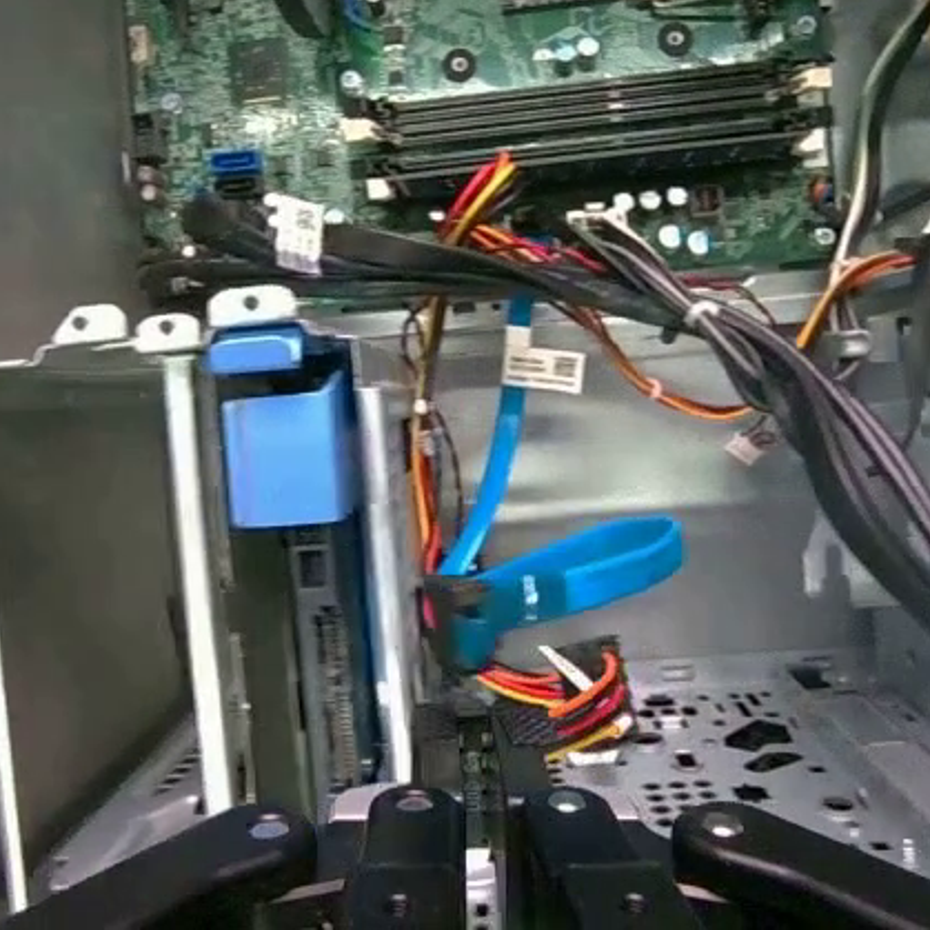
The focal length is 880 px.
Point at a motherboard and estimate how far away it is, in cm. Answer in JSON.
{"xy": [351, 32], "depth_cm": 31.2}
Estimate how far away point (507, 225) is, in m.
0.284
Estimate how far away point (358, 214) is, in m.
0.314
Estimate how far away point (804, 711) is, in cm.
28.9
